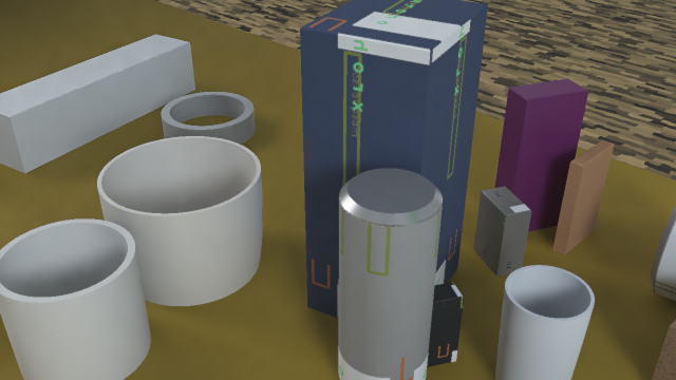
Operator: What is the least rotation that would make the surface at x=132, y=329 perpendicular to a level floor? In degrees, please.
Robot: 1
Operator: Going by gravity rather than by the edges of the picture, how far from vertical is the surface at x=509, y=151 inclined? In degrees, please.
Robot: 0
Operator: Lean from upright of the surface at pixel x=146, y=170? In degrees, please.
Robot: 1
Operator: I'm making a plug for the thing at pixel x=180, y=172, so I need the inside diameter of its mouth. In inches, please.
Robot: 4
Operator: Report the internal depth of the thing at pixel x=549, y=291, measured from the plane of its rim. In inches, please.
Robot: 3
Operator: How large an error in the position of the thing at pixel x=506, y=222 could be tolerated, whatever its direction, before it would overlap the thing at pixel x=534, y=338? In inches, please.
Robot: 3
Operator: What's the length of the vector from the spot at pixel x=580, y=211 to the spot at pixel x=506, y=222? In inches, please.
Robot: 3
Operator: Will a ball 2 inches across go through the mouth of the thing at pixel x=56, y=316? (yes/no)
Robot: yes
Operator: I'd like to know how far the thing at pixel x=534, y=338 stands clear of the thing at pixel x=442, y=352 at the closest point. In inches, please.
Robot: 1
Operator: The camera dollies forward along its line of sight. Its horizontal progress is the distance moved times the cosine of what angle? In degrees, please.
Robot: 31
